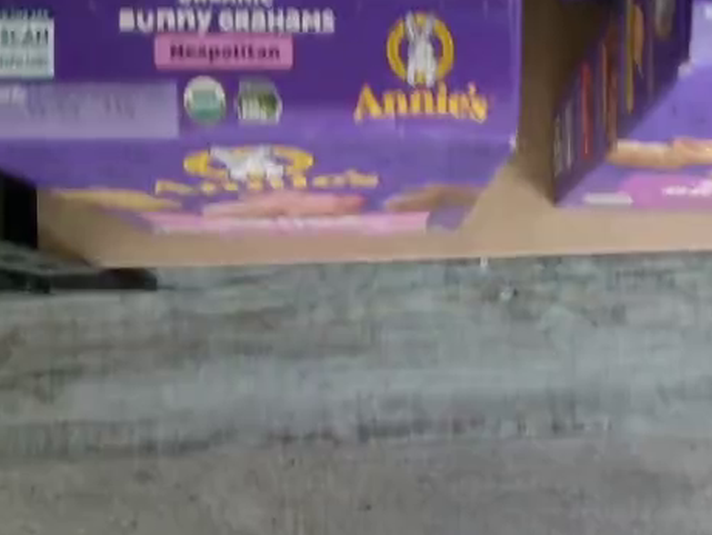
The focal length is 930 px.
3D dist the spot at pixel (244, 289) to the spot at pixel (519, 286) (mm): 144
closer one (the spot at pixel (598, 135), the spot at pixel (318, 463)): spot at pixel (598, 135)
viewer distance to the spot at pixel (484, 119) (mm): 218
